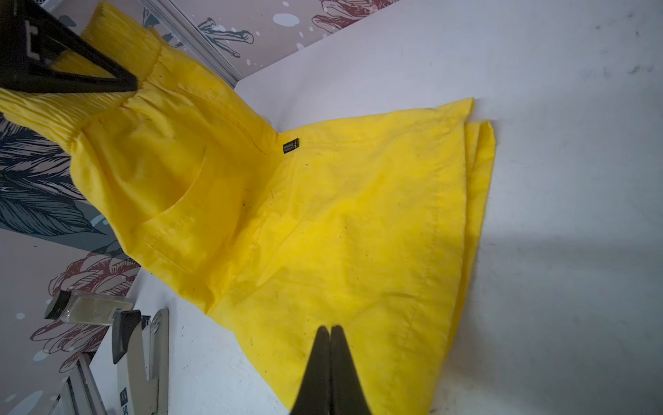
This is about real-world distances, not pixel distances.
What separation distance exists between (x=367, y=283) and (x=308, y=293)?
0.061m

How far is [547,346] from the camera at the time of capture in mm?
140

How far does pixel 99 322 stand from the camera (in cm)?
41.4

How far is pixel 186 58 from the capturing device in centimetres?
27.2

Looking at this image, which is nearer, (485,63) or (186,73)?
(485,63)

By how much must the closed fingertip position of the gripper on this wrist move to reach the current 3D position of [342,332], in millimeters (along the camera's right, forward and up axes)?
(6, -5, 4)

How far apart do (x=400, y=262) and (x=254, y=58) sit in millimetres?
668

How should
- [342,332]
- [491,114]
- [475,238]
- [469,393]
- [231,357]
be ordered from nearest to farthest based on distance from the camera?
[342,332]
[469,393]
[475,238]
[491,114]
[231,357]

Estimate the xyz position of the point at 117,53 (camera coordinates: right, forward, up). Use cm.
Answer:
(-21.0, 22.9, 13.9)

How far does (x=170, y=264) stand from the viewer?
25.8cm

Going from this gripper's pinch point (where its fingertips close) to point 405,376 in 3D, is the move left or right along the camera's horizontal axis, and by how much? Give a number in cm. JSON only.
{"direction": "right", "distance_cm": 5.1}

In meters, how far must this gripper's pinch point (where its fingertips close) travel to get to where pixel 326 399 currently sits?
0.033

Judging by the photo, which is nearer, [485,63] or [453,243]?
[453,243]

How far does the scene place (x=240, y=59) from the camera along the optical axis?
0.658 metres

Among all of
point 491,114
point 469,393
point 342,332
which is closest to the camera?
point 342,332

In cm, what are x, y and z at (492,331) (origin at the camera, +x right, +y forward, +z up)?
(10.9, 15.6, -8.0)

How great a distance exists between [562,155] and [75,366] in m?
0.847

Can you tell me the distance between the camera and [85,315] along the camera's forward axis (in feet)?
1.305

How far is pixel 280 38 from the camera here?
1.867 ft

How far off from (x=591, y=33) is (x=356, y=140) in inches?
8.73

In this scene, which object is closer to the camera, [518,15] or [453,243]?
[453,243]

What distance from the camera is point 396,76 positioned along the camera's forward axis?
31.4cm

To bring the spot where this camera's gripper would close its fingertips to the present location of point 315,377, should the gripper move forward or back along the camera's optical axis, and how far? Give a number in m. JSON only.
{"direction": "back", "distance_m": 0.027}

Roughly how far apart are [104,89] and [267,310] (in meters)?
0.245

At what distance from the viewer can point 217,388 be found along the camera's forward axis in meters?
0.262

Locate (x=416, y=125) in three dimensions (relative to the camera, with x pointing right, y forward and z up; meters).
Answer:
(0.090, 0.243, 0.077)

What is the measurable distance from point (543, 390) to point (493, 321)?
3.7cm
